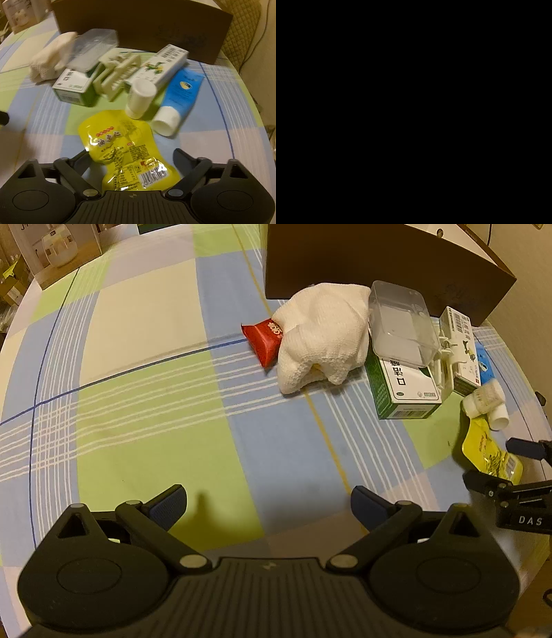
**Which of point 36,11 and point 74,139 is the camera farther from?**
Point 36,11

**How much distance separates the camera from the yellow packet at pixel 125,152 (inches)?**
5.4 inches

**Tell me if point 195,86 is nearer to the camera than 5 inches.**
No

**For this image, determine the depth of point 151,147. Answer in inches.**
5.7 inches

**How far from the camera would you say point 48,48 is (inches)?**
7.2 inches

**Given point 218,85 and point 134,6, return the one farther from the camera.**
Point 218,85

